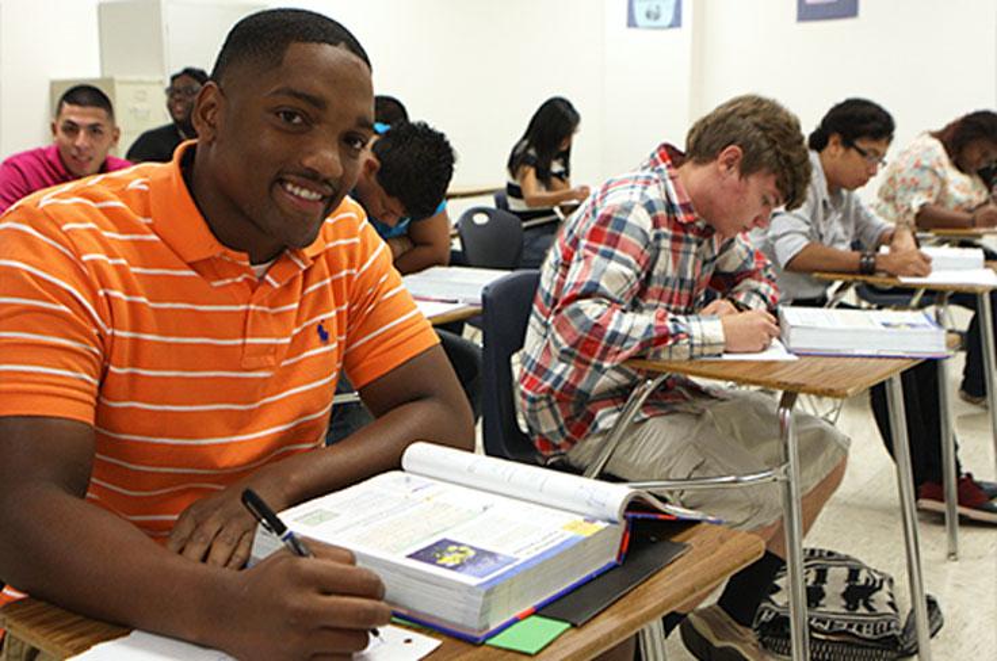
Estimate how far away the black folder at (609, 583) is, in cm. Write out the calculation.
Edge pixels: (548, 618), (667, 522)
Real size ≈ 14.8 cm
Size in pixels = sqrt((667 - 548)^2 + (618 - 522)^2) = 153 px
Focal length ≈ 1060 px
Depth = focal length * real size / size in pixels = 1060 * 14.8 / 153 = 102.5 cm
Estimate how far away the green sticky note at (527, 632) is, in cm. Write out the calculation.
Edge pixels: (484, 644), (570, 625)
Real size ≈ 7.5 cm
Size in pixels = sqrt((570 - 484)^2 + (644 - 625)^2) = 88 px
Depth = focal length * real size / size in pixels = 1060 * 7.5 / 88 = 90.3 cm
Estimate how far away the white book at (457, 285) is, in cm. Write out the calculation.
Edge pixels: (403, 282), (512, 272)
Real size ≈ 32.4 cm
Size in pixels = sqrt((512 - 403)^2 + (282 - 272)^2) = 109 px
Depth = focal length * real size / size in pixels = 1060 * 32.4 / 109 = 315.1 cm
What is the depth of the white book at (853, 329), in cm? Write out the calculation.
Edge pixels: (780, 329), (946, 336)
Real size ≈ 36.5 cm
Size in pixels = sqrt((946 - 780)^2 + (336 - 329)^2) = 166 px
Depth = focal length * real size / size in pixels = 1060 * 36.5 / 166 = 233.1 cm
